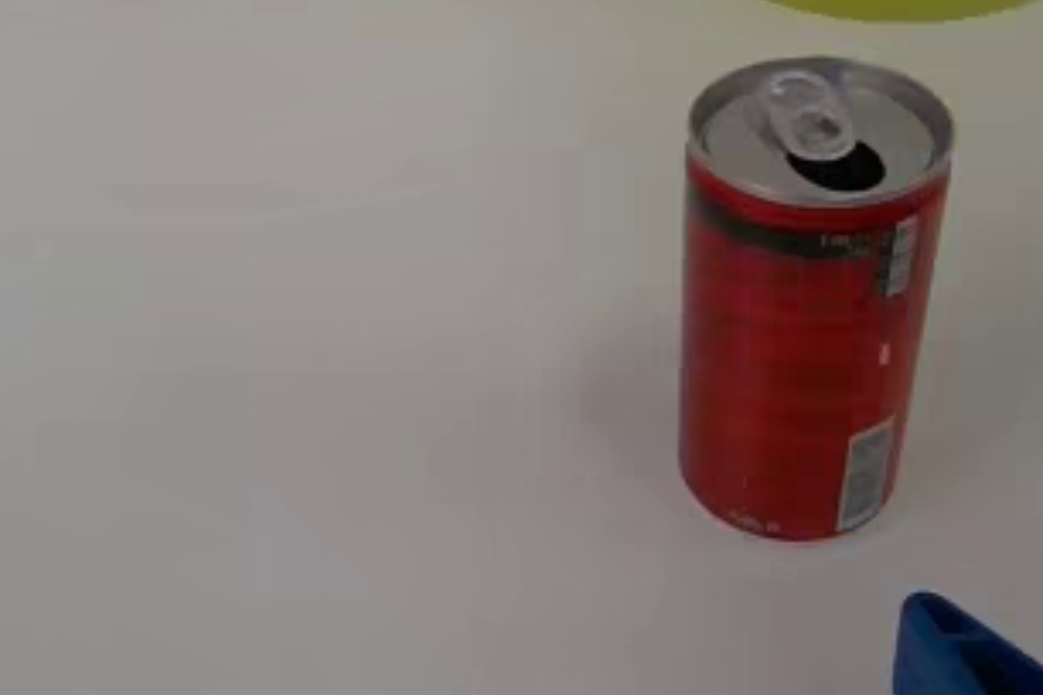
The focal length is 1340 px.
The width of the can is 4.9 centimeters.
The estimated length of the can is 10.9 centimeters.
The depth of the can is 26.6 centimeters.
